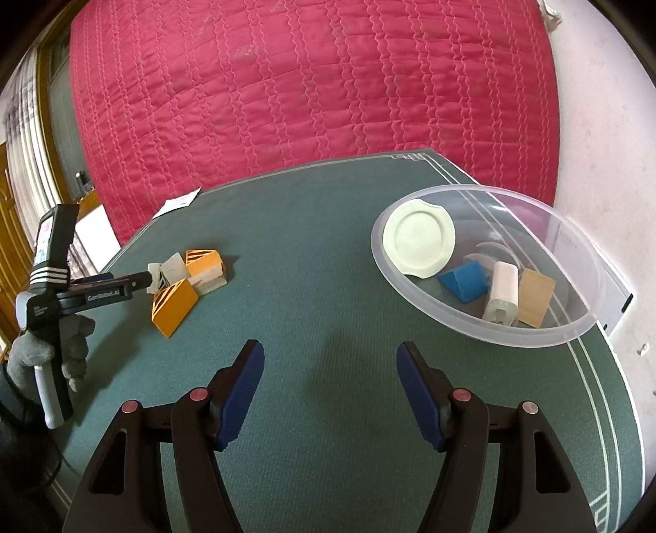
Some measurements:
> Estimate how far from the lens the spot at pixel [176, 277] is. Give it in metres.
roughly 0.262 metres
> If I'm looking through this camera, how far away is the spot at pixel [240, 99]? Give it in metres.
roughly 0.517 metres
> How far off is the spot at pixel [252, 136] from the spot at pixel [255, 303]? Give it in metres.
roughly 0.556 metres
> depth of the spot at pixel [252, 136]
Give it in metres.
roughly 0.582 metres
